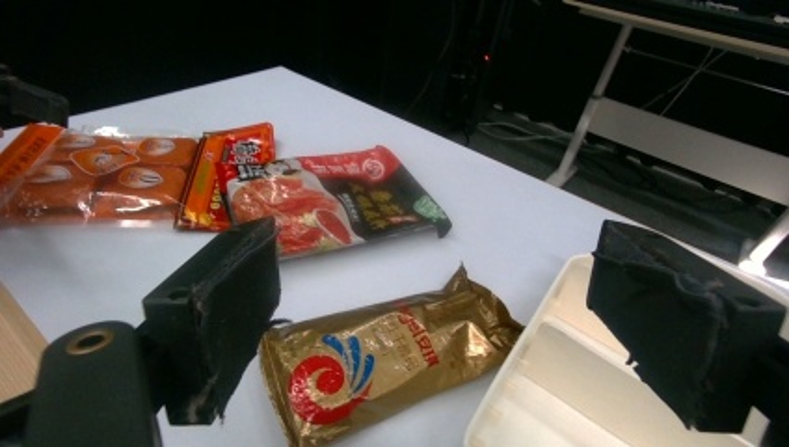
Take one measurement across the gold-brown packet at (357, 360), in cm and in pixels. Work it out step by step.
Real size ≈ 18.4 cm
Edges: (270, 398), (500, 301)
Size in pixels = √((500 - 270)² + (398 - 301)²) = 250 px
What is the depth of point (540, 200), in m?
0.503
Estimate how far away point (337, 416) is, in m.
0.246
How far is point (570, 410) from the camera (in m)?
0.283
